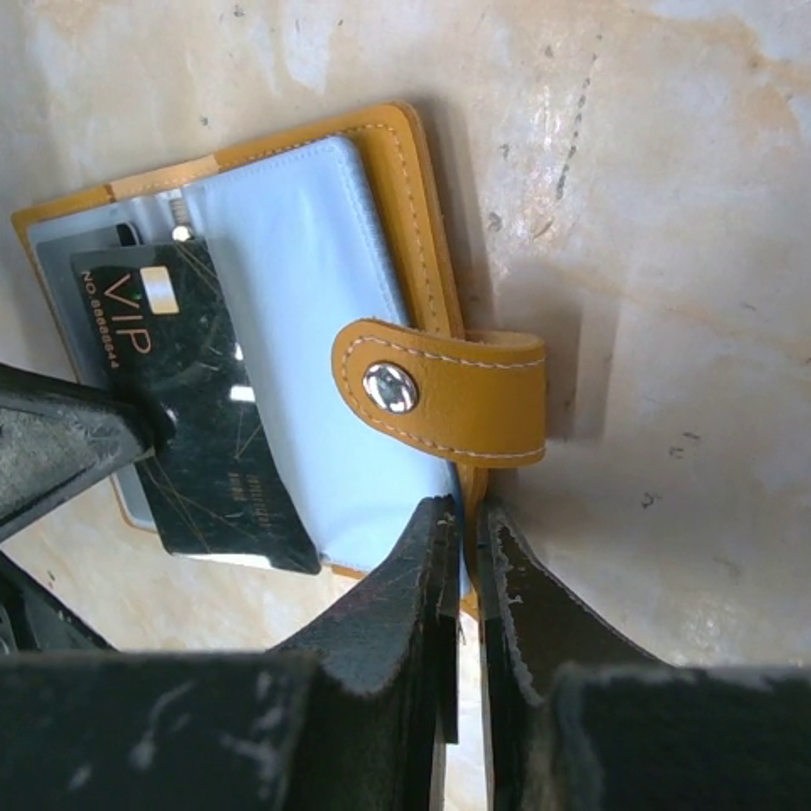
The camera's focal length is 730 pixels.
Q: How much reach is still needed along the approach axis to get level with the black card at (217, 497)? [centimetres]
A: Approx. 2.5 centimetres.
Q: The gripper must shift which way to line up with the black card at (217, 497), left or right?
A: Left.
